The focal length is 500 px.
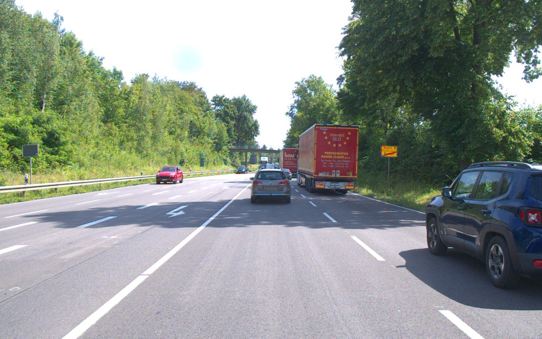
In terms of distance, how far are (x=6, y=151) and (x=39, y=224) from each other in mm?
22129

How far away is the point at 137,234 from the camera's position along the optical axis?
11.8 meters

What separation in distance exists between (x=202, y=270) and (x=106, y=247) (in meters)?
3.25

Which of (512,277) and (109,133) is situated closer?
(512,277)

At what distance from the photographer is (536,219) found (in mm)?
5872

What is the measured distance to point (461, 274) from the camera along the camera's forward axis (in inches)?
291

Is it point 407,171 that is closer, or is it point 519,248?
point 519,248

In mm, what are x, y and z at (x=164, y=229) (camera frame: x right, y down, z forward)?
(-2688, 1437, 12638)

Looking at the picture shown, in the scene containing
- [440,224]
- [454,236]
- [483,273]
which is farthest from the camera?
[440,224]

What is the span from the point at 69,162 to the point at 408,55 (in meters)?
33.2

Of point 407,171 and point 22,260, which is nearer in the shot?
point 22,260

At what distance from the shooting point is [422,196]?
2741 cm

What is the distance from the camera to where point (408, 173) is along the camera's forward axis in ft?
119

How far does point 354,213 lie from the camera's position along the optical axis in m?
17.3

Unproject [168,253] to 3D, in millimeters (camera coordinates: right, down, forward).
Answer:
(-1860, 1452, 9079)

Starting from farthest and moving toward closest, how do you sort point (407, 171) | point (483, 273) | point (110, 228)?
1. point (407, 171)
2. point (110, 228)
3. point (483, 273)

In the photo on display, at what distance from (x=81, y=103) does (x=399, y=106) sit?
1402 inches

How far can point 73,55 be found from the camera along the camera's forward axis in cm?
6182

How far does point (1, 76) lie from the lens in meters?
38.2

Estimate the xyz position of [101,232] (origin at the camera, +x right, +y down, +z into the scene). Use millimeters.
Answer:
(-4205, 1477, 12439)

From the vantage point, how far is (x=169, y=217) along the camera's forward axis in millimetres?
15788

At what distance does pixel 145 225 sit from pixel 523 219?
10.00m

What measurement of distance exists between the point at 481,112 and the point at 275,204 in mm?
9871
